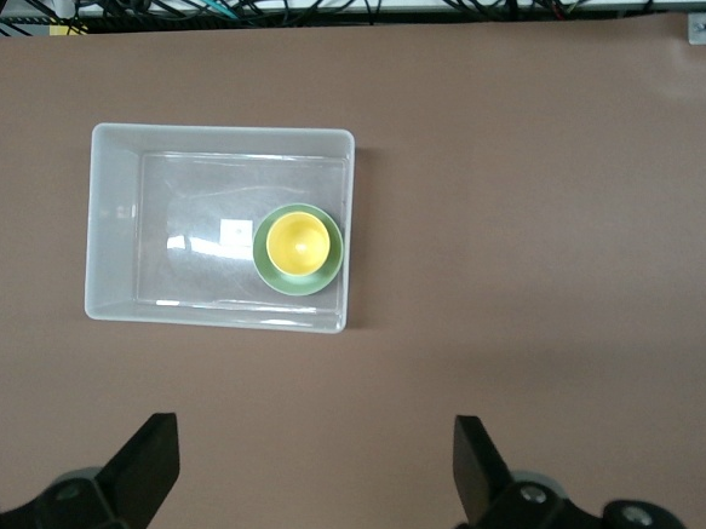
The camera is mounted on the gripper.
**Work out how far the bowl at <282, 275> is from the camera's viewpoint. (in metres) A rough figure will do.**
Roughly 0.60 m from the viewpoint.

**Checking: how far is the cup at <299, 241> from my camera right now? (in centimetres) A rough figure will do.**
Somewhere near 58 cm.

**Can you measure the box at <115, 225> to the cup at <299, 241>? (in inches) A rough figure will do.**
Somewhere around 10 in.

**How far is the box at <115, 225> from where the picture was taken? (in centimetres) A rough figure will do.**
Estimated at 61 cm.

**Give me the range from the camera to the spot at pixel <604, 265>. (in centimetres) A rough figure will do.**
63 cm from the camera.

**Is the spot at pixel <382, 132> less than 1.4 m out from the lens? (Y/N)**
Y.

